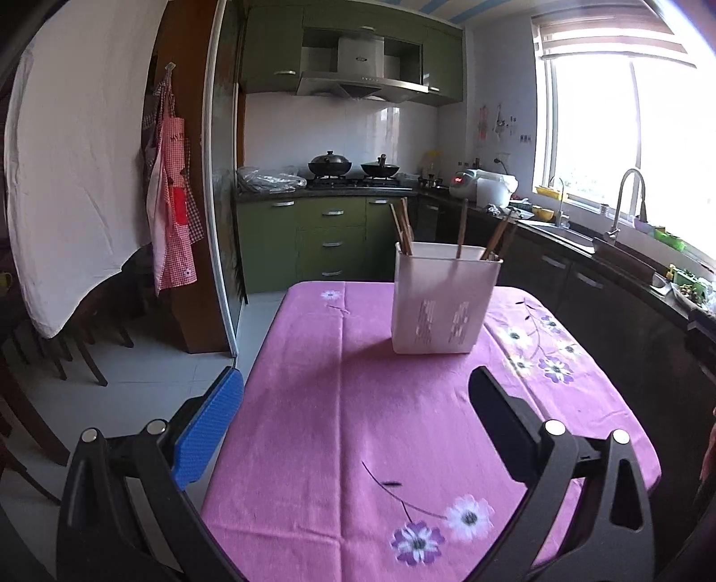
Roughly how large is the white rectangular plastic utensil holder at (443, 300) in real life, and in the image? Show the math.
Physical size: about 16.4 cm
Edge pixels: (443, 353), (449, 244)
Size in pixels = sqrt((449 - 443)^2 + (353 - 244)^2) = 109 px
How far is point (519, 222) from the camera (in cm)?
110.4
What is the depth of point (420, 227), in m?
1.906
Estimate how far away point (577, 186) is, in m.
1.197
